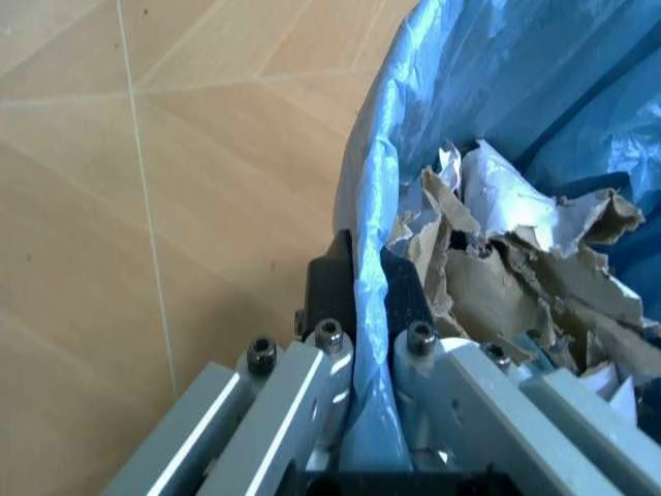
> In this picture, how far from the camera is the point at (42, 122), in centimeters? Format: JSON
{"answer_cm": 44.9}
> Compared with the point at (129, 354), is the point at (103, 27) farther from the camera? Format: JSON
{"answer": true}
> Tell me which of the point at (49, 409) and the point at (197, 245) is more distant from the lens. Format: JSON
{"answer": "point at (197, 245)"}
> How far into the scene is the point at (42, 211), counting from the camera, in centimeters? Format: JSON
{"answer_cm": 40.1}
